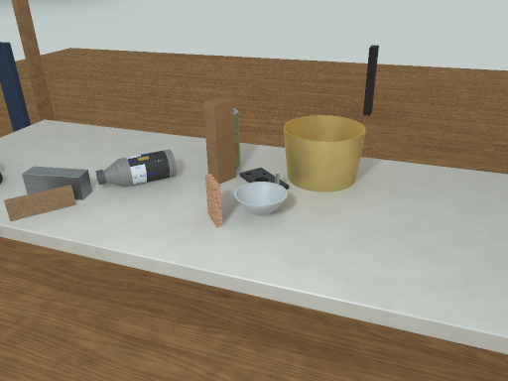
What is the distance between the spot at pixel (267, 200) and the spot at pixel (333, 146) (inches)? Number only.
6.5

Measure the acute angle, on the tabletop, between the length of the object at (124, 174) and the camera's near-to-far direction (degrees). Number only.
64

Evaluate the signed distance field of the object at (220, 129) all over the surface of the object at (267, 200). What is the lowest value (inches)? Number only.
3.8

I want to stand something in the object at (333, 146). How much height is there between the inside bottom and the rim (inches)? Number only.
4.3

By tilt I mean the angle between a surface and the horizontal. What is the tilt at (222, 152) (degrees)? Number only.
90

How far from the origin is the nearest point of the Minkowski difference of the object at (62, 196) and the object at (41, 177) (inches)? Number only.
0.4

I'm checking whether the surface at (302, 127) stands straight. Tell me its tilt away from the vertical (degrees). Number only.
4

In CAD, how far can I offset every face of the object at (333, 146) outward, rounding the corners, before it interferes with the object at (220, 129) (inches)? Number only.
4.1

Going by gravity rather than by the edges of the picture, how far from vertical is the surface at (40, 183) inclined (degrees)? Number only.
0

